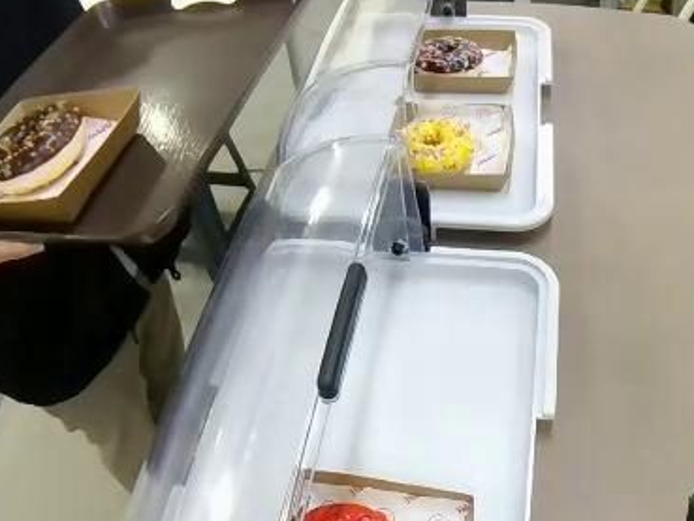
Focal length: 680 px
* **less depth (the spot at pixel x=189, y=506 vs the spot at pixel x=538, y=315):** the spot at pixel x=189, y=506
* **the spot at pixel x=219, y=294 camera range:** 51.8 cm
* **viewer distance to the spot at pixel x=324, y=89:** 65.2 cm
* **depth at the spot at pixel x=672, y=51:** 92.2 cm
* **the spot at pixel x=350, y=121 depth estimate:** 59.6 cm
